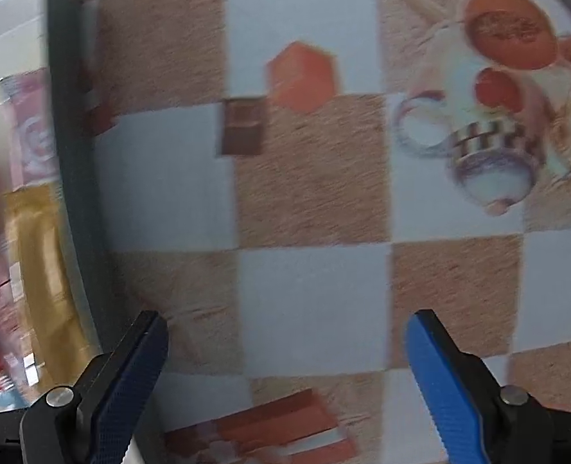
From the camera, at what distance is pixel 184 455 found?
7.51 inches

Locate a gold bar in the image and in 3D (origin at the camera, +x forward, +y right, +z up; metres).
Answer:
[42,264], at (0.142, -0.101, -0.015)

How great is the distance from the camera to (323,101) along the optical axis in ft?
0.52

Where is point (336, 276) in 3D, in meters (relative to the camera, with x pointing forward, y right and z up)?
(0.169, 0.022, -0.019)

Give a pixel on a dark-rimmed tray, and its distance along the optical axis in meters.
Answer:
[74, 135], 0.149 meters

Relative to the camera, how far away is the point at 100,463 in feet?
0.21

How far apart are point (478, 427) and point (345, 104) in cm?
13.1

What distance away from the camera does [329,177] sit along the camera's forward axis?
162 mm

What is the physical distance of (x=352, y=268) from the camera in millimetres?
168

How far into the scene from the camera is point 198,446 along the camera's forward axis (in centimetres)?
18.9

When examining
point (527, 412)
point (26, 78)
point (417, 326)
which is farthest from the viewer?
point (26, 78)

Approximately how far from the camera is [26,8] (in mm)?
144

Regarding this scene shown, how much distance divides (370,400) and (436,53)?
16.4 centimetres

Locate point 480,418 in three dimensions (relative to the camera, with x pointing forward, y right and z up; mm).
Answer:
(65, 38, -37)

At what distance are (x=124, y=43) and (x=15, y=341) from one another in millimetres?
149

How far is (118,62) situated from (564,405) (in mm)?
301

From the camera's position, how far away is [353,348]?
6.86 inches

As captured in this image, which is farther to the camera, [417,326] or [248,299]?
[248,299]

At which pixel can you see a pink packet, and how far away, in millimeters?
[29, 123], 147 millimeters

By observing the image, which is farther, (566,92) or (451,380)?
(566,92)
